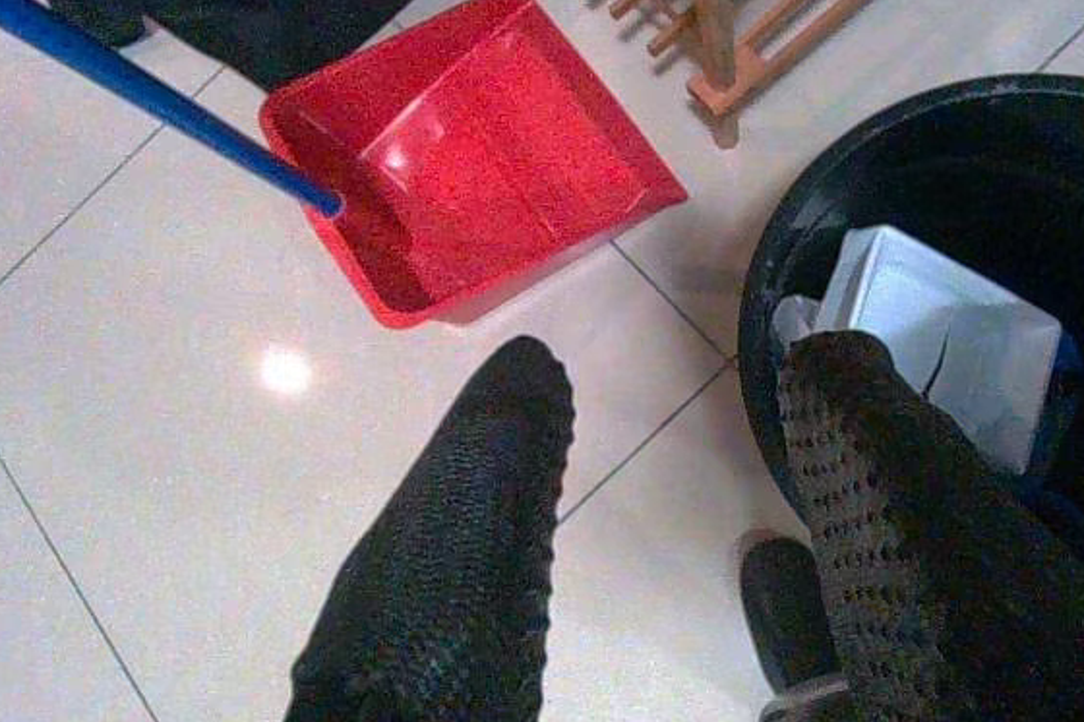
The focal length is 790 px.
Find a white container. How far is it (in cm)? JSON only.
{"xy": [953, 343], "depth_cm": 52.2}
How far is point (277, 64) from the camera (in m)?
0.72
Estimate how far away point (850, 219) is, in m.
0.49
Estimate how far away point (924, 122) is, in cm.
42.2
